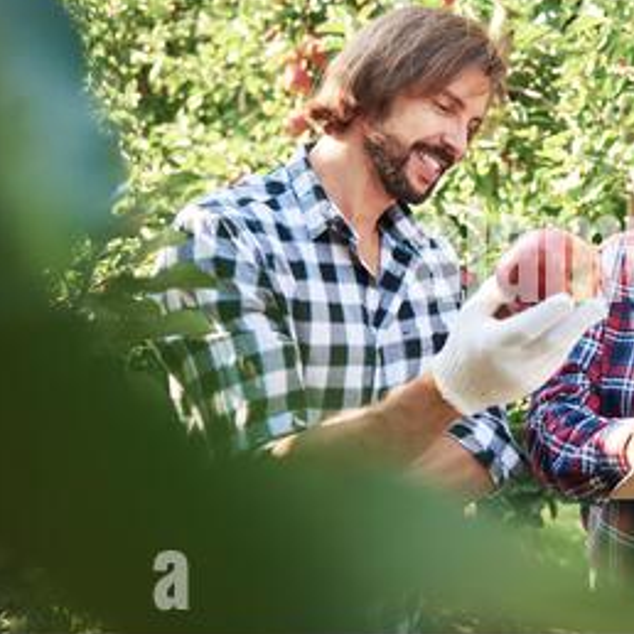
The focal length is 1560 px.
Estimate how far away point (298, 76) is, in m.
4.441
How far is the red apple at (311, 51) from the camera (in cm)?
448.2
